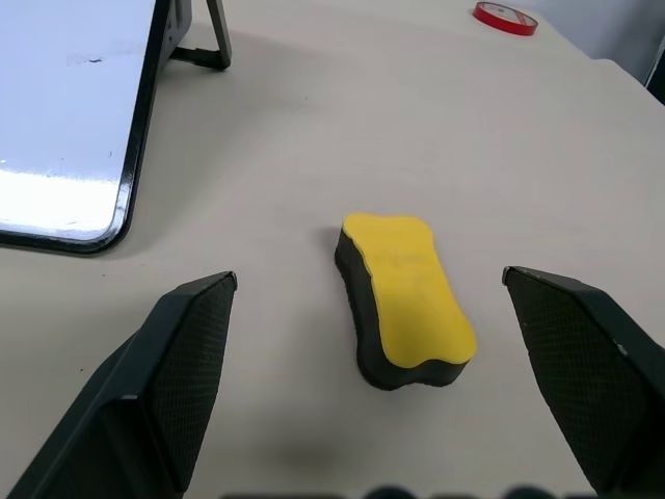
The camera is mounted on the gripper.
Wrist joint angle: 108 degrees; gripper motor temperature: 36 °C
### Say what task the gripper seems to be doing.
Picking up an eraser

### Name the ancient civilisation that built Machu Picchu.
Machu Picchu was built by the Inca civilisation.

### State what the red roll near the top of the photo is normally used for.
Sticking things together

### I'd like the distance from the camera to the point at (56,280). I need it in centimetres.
13.3 centimeters

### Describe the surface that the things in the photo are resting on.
They are resting on a plain, light-coloured tabletop.

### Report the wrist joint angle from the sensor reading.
108 degrees

